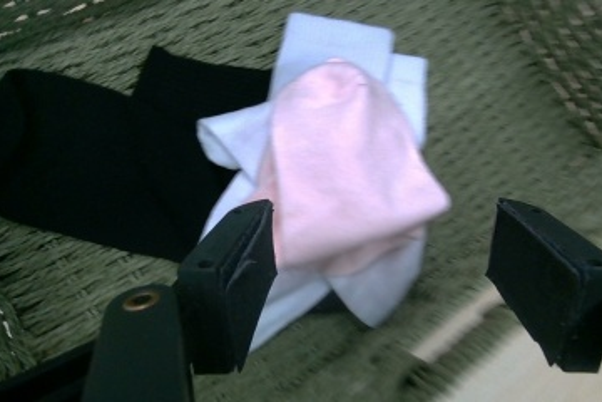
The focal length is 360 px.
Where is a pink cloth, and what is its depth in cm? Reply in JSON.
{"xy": [348, 183], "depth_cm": 16.8}
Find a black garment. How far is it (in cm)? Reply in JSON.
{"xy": [107, 180], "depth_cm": 19.2}
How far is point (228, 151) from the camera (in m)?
0.193
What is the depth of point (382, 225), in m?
0.166
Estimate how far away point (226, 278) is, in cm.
7.0
